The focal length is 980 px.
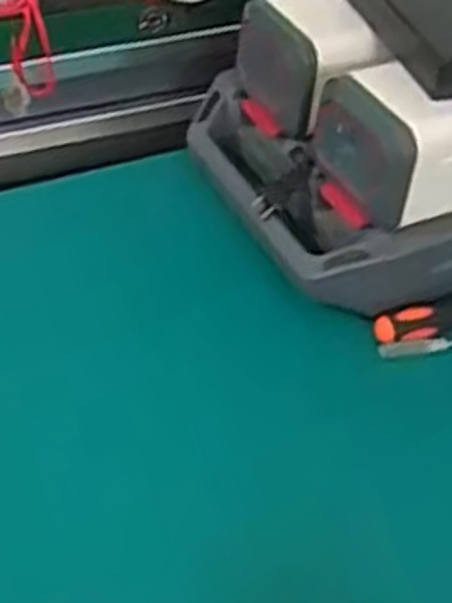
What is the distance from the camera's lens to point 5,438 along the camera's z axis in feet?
3.585

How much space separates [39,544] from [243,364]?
0.314 metres

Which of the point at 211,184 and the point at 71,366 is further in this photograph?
the point at 71,366

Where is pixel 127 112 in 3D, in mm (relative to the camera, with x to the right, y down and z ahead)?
(-102, -196, 994)

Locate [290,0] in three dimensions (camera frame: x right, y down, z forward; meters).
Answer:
(0.057, -0.263, 0.840)

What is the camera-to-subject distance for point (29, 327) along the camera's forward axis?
1032 millimetres

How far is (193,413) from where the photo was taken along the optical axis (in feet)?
3.660

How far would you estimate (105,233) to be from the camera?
98.1 cm

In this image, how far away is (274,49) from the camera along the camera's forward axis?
861mm

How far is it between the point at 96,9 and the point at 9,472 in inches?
20.74

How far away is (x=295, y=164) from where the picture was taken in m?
0.864

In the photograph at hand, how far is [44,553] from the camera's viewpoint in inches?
44.97

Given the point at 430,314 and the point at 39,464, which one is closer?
the point at 430,314

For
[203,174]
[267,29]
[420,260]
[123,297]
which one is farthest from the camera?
[123,297]

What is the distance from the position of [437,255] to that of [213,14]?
0.341 meters

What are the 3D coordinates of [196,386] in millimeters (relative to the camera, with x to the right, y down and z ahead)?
(-34, 95, 1113)

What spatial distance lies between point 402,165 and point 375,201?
0.150 feet

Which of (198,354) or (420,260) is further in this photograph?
(198,354)

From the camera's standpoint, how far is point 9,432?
3.582 ft

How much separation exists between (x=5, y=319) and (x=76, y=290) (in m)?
0.080

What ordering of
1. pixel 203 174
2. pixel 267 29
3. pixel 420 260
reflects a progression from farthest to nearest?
pixel 203 174
pixel 267 29
pixel 420 260

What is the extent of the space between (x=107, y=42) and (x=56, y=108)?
0.086 meters

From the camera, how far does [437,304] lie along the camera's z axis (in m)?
0.794
